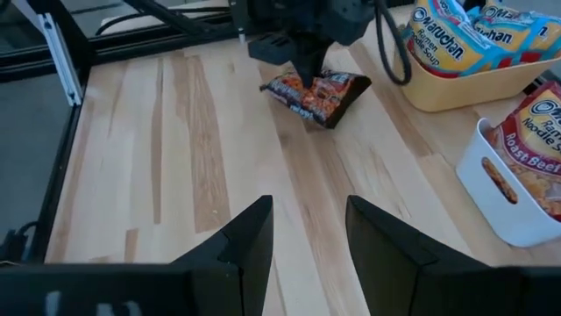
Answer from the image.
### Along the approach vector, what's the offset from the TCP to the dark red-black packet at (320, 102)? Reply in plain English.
Something like 33.2 cm.

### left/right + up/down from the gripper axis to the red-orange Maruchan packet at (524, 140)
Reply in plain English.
The in-plane displacement from the gripper axis to the red-orange Maruchan packet at (524, 140) amounts to 23.5 cm to the right and 2.6 cm down.

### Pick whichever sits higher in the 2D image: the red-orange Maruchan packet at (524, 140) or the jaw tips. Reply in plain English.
The red-orange Maruchan packet at (524, 140) is higher in the 2D image.

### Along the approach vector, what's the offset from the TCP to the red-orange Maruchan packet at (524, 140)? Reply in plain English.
Something like 18.0 cm.

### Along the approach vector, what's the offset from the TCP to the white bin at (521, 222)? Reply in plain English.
Something like 15.5 cm.

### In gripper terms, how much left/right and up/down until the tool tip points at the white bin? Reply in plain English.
Correction is 23.5 cm to the right and 10.8 cm down.

